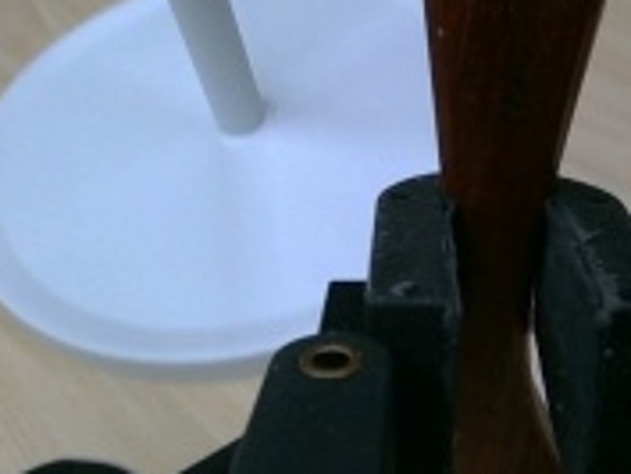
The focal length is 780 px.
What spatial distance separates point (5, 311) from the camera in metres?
0.28

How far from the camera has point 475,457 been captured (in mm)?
99

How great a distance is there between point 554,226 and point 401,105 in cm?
21.1

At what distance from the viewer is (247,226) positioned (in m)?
0.27

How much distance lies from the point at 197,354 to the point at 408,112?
11.8 centimetres

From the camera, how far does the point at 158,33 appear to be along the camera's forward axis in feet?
1.13

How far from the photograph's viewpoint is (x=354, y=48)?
1.038 ft

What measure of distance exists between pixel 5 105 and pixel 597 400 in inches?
12.19

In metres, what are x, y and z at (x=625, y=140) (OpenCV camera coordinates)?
(0.115, -0.036, 0.275)

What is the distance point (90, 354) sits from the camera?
0.25 metres

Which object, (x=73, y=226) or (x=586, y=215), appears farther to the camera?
(x=73, y=226)

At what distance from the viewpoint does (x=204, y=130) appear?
0.30 m

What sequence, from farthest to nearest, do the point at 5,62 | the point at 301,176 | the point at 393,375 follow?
the point at 5,62, the point at 301,176, the point at 393,375

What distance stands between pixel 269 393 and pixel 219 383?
0.19 metres

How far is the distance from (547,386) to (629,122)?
8.65 inches

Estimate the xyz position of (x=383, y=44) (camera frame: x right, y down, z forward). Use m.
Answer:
(0.028, -0.080, 0.315)

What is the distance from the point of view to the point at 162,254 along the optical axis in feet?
0.88

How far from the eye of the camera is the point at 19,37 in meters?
0.38

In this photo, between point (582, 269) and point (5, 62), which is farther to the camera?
point (5, 62)

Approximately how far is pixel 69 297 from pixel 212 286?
0.05m

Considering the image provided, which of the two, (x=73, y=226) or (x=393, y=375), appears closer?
(x=393, y=375)

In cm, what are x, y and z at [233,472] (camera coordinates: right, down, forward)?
(-0.6, 1.7, 5.8)

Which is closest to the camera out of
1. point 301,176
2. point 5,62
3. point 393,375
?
point 393,375
